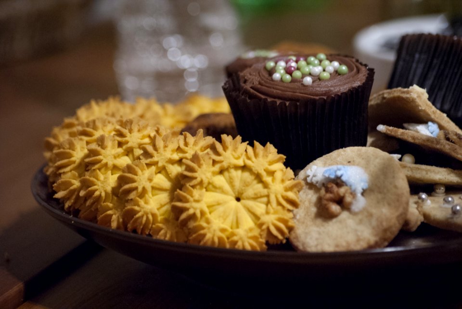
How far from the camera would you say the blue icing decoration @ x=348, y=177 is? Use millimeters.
317 millimeters
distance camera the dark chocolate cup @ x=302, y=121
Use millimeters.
356 millimeters
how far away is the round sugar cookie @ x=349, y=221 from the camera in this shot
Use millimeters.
309 millimeters
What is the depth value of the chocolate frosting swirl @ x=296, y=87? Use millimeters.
355 millimeters
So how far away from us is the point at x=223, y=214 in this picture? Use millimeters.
315 millimeters
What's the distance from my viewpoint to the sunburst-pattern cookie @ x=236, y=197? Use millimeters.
321 millimeters
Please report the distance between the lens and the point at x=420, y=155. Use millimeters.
350 millimeters
